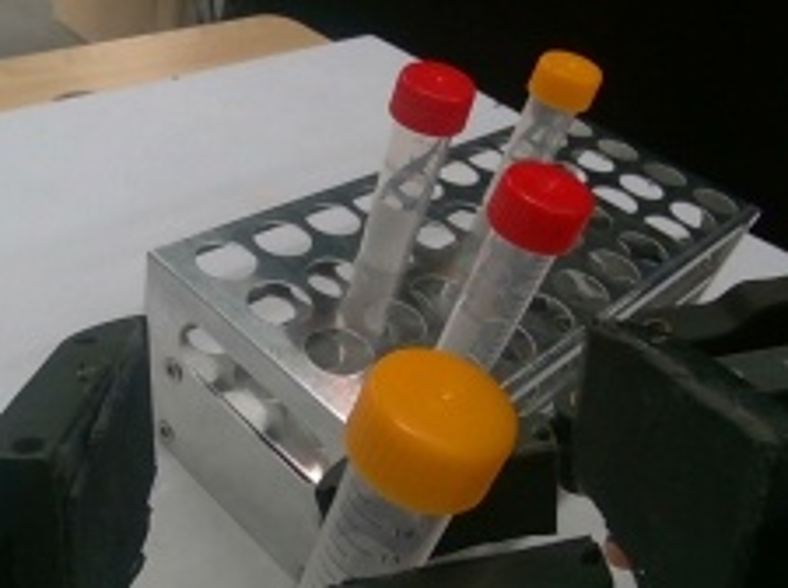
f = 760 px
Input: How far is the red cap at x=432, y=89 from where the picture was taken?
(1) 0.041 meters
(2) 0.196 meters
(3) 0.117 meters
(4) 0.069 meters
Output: 2
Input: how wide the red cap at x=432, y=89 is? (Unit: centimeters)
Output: 2.0 centimeters
